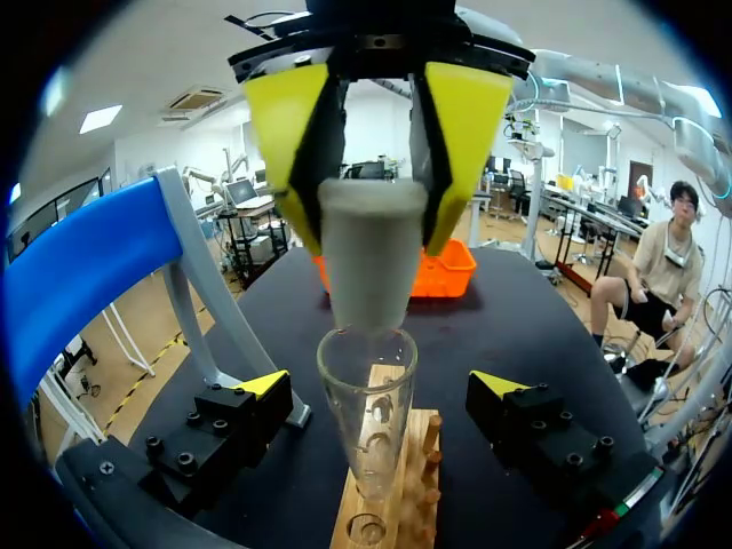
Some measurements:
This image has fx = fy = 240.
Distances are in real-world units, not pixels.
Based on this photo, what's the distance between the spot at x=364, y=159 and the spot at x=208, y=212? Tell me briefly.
Straight line: 3.25 m.

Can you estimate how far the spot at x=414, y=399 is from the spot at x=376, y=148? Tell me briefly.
roughly 5.04 m

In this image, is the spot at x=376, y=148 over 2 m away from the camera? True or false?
True.

